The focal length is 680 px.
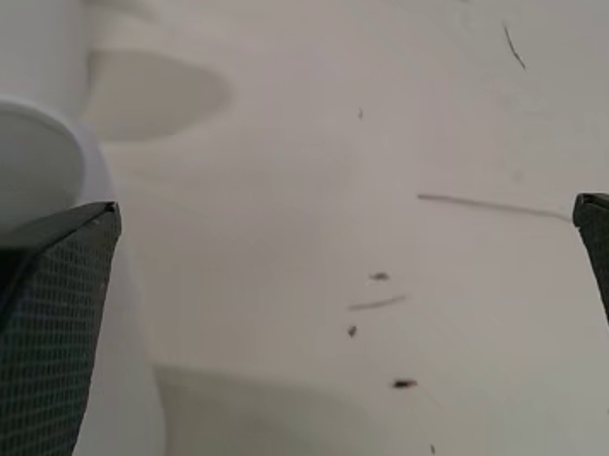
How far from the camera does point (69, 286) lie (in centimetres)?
8.4

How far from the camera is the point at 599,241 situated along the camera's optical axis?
0.324 ft

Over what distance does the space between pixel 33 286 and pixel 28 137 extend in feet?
0.294

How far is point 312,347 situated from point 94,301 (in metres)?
0.170

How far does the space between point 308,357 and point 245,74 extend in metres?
0.180

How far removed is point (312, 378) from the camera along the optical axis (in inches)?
9.81

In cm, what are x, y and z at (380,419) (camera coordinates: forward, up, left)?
(24.1, -6.6, -2.6)

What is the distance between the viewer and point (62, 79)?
12.41 inches

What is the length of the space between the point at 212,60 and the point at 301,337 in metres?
0.184

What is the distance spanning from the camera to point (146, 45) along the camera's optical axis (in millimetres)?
372

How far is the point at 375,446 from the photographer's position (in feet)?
0.769

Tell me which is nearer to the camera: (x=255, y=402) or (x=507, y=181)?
(x=255, y=402)

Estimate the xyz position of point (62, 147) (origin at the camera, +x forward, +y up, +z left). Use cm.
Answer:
(14.8, 1.8, 5.3)

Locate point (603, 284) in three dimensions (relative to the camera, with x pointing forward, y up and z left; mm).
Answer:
(99, -8, -43)

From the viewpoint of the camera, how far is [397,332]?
26.7cm

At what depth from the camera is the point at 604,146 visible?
1.206ft

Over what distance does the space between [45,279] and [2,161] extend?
0.307 feet

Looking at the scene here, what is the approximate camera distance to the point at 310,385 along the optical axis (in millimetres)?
247

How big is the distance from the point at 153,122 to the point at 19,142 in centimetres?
18.4
